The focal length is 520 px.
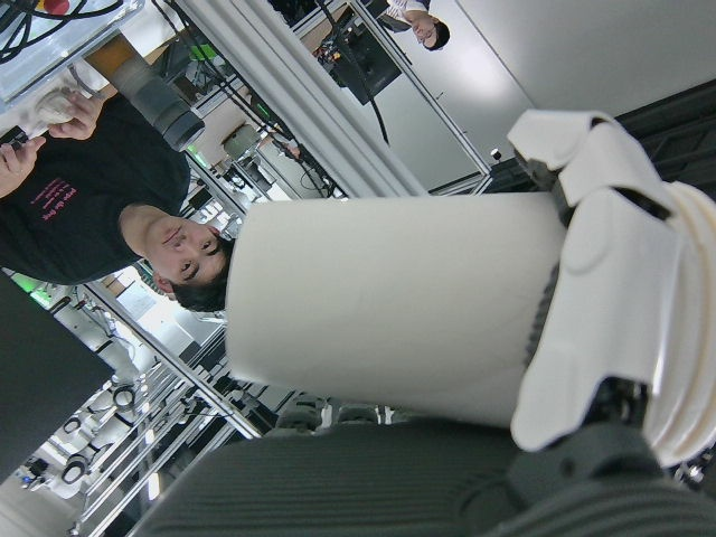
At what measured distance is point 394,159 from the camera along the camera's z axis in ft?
1.804

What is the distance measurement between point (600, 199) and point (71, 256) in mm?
1324

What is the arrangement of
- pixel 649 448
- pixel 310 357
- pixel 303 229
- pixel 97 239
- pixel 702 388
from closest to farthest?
pixel 649 448, pixel 702 388, pixel 303 229, pixel 310 357, pixel 97 239

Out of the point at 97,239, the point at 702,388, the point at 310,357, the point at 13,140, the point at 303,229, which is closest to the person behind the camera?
the point at 702,388

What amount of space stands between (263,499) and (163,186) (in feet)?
4.352

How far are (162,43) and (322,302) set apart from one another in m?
1.096

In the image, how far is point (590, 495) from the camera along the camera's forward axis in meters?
0.085

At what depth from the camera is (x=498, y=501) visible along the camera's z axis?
0.107m

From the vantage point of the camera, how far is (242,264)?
16.6 centimetres

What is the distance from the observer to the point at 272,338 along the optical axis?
0.182m

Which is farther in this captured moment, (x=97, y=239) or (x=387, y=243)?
(x=97, y=239)

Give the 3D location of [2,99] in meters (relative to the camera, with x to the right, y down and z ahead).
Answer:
(-0.501, -0.243, 0.724)

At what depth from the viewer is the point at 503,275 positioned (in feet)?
0.421

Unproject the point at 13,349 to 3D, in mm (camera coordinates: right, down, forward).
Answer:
(-365, 82, 546)

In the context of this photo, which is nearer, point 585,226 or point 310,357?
point 585,226

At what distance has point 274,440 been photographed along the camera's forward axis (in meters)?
0.136

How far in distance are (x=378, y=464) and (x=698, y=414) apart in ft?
0.239

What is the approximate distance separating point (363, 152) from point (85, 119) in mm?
725

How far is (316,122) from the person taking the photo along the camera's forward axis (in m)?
0.523

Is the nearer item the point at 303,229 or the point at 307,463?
the point at 307,463

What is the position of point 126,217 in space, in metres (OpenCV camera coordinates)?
(-0.545, -0.128, 1.215)

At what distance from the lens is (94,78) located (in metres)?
0.951
